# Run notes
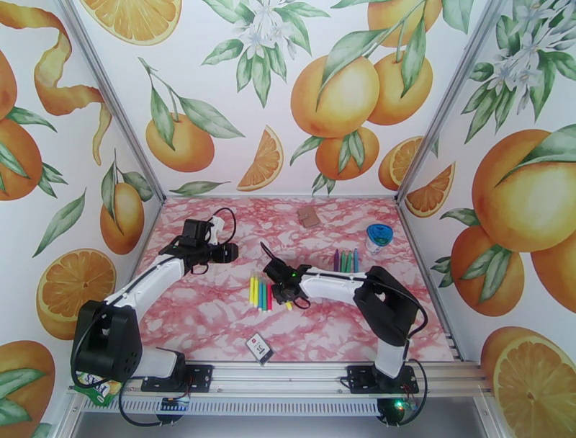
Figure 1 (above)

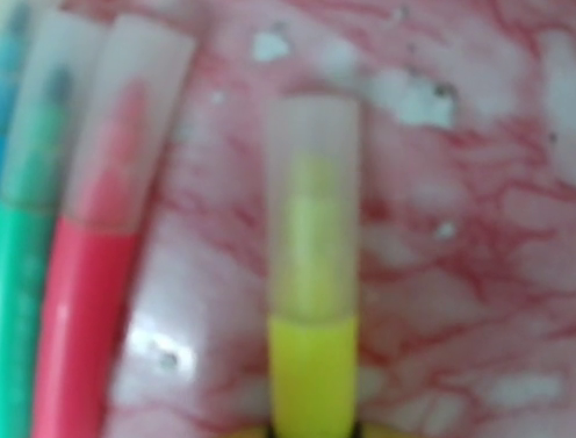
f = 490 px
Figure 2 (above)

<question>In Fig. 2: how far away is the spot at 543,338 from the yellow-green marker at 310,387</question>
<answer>Approx. 4.9 cm.</answer>
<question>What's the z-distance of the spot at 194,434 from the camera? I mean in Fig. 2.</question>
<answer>Approx. 9.6 cm.</answer>
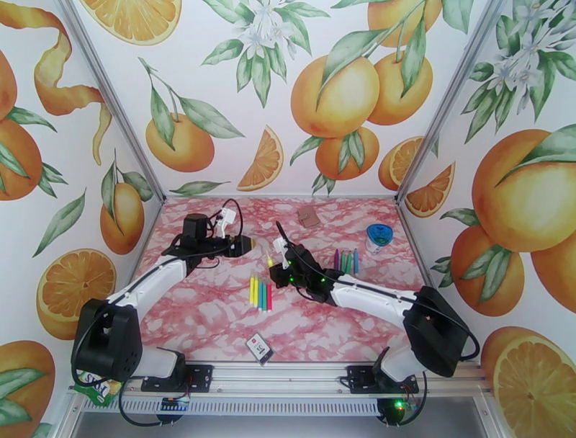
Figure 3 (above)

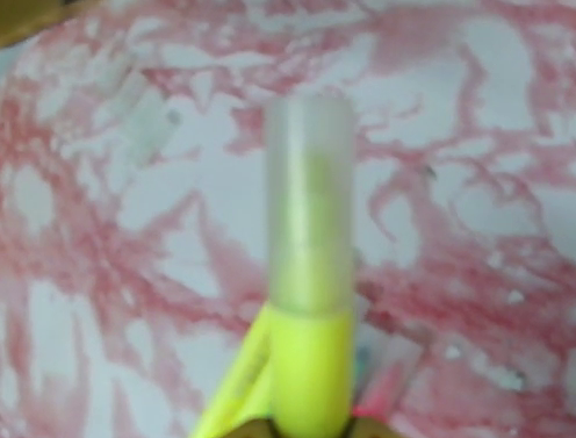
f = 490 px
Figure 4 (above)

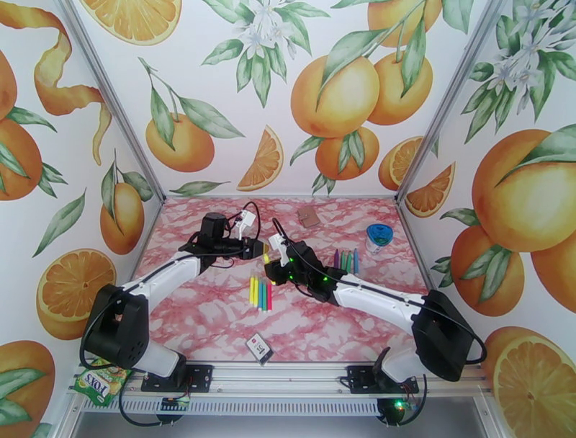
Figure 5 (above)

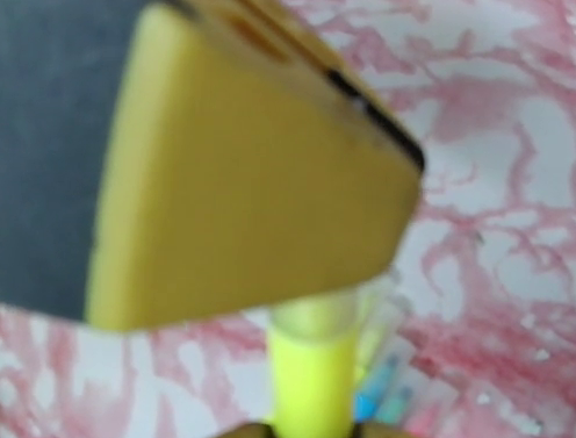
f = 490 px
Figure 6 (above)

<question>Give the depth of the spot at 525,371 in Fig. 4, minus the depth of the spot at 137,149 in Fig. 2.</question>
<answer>10.1 cm.</answer>
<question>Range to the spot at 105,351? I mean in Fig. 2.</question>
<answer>Approx. 8.7 cm.</answer>
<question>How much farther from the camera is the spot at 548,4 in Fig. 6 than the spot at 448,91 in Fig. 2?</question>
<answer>21.5 cm.</answer>
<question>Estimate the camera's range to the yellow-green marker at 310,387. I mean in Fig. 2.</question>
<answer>Approx. 7.7 cm.</answer>
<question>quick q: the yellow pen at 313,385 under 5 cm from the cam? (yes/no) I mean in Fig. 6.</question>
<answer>No.</answer>
